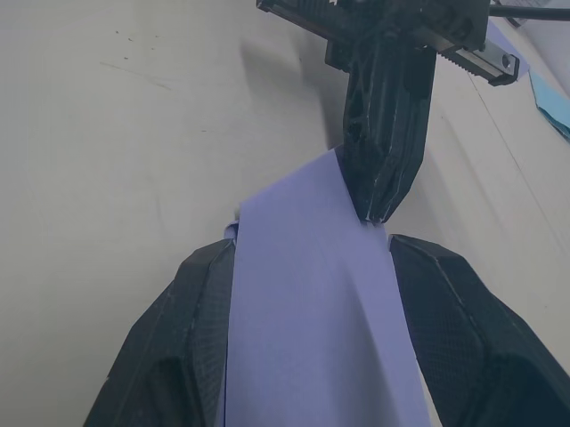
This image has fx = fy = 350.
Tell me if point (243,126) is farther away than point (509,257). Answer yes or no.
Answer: No
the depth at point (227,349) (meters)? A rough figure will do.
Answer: 0.09 metres
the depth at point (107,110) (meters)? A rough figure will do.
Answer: 0.11 metres
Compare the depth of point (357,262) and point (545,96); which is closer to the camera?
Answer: Point (357,262)
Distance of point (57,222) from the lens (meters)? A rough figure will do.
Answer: 0.09 metres
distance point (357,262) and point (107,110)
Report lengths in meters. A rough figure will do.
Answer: 0.10 metres
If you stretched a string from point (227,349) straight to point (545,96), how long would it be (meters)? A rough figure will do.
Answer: 0.51 metres
